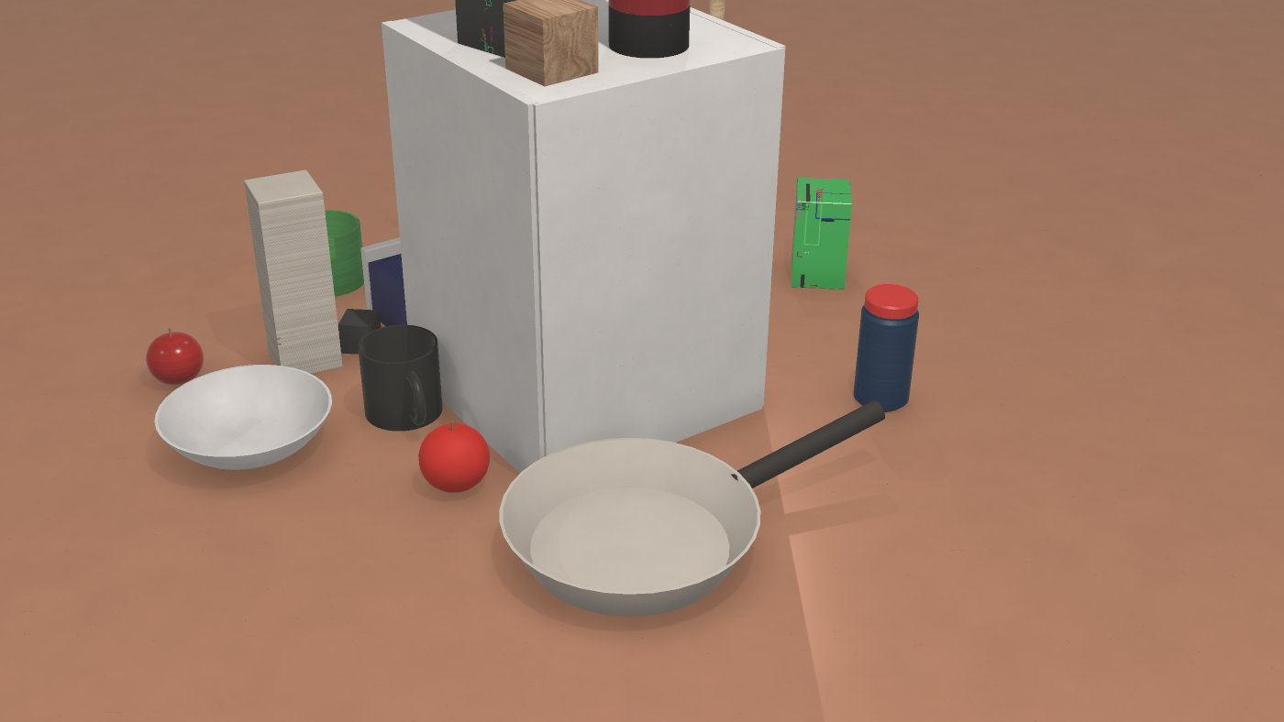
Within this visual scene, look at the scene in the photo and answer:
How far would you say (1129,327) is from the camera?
1714mm

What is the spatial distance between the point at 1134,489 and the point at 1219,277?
0.531 metres

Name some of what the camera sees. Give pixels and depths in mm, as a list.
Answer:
- cube (551, 39): 1234 mm
- mug (400, 383): 1477 mm

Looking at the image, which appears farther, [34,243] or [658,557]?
[34,243]

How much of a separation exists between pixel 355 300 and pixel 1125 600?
0.963m

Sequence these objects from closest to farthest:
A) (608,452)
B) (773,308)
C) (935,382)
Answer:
(608,452)
(935,382)
(773,308)

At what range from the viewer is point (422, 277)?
150.2 centimetres

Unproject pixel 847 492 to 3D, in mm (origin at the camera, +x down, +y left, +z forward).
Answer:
(131, -204, 1417)

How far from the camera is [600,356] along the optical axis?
1.377m

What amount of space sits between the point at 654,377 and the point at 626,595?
28.7cm

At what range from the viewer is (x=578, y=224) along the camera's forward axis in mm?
1291

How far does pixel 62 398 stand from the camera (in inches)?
61.31

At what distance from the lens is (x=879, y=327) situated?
149.1 centimetres

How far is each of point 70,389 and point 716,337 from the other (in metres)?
0.716

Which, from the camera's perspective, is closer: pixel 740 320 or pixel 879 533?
pixel 879 533

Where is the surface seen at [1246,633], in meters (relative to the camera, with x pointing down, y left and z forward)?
(0.237, -0.525, 1.241)

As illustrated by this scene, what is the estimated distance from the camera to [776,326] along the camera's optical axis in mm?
1709

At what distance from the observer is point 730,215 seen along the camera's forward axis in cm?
139.9
